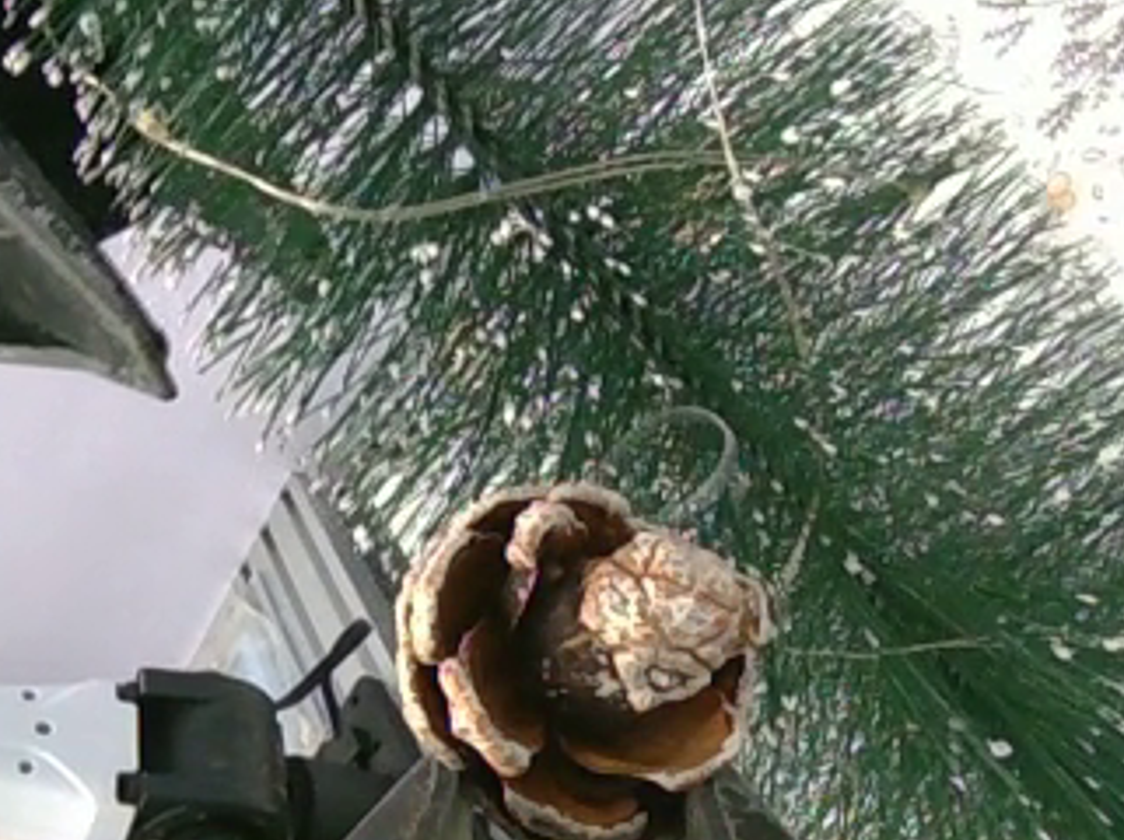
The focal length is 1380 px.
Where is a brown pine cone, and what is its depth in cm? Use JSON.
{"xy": [576, 642], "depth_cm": 12.8}
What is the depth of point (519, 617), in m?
0.131
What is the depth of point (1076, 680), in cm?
22.0
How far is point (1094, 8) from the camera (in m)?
0.467
